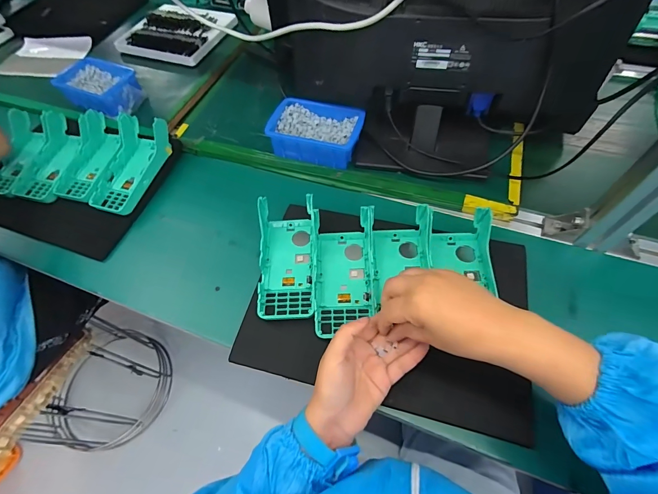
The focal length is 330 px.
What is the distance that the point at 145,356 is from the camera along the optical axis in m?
1.229

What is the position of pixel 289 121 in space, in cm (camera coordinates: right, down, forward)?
(-6.7, -21.2, 56.3)

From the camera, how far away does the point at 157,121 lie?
541 millimetres

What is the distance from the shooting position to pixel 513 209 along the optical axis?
1.600 ft

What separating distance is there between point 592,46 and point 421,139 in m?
0.227

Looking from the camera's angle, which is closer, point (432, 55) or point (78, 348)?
point (432, 55)

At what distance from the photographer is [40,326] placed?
0.567 m

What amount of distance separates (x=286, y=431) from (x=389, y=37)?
0.498m

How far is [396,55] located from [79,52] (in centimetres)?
79.4

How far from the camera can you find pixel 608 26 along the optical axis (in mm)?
411

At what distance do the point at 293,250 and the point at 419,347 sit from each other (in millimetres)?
215

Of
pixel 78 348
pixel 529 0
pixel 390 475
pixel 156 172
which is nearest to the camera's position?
pixel 390 475

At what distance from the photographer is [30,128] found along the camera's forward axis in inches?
24.92

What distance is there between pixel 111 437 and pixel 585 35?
141.3 cm

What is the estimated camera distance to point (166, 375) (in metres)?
1.075

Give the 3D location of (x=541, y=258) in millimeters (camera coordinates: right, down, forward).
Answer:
(289, 16, 462)

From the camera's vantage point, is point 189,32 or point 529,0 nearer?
point 529,0

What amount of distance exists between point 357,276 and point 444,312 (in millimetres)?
173

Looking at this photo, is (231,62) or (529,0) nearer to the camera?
(529,0)

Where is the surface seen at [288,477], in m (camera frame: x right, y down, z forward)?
(-0.038, 0.216, 0.310)

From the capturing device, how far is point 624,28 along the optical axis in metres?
0.417

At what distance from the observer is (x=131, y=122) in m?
0.572

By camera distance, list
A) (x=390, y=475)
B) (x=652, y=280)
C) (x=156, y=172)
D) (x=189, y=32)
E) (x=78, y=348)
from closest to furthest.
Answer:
1. (x=390, y=475)
2. (x=652, y=280)
3. (x=156, y=172)
4. (x=78, y=348)
5. (x=189, y=32)
